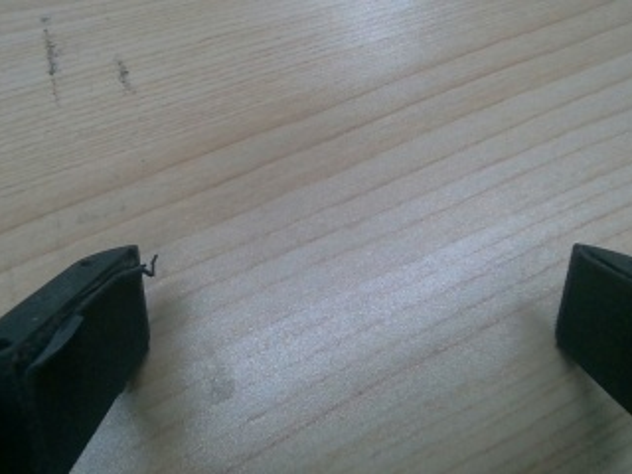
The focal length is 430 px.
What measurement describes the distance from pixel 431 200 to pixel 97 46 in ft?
0.392

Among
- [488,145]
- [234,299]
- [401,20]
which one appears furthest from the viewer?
[401,20]

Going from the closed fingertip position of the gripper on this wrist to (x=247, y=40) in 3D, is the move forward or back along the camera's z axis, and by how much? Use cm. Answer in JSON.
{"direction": "forward", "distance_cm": 2.9}

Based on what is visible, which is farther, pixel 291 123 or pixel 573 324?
pixel 291 123

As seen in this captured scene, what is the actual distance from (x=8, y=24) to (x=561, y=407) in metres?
0.201

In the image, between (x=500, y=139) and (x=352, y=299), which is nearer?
(x=352, y=299)

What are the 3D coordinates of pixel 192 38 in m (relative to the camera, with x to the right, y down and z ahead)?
(-0.042, -0.067, 0.142)

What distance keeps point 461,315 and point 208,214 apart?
6.9 centimetres

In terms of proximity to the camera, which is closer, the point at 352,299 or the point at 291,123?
the point at 352,299

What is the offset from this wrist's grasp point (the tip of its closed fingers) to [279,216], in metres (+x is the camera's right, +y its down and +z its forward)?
(-0.016, -0.013, 0.001)

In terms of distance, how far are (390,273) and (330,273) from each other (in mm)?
15

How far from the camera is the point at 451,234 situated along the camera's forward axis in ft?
0.373

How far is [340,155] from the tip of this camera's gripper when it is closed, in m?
0.032

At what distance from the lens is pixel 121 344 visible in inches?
3.03

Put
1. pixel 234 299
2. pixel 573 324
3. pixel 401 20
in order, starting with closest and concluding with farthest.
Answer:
1. pixel 573 324
2. pixel 234 299
3. pixel 401 20

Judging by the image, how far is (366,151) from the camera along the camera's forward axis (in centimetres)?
12.4

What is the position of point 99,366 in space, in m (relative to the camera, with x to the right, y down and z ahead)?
(-0.036, 0.022, 0.071)

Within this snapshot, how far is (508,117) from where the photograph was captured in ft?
0.430

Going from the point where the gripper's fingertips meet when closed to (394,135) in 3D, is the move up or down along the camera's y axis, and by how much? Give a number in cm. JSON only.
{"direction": "up", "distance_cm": 3.8}

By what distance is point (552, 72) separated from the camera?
13.9 cm

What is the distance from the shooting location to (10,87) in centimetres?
13.2

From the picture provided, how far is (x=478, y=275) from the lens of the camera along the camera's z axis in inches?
4.29

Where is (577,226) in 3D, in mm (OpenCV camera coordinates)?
(70, -3, 116)

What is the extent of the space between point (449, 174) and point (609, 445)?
0.240ft

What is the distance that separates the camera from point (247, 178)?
0.119 metres

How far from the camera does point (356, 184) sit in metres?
0.119
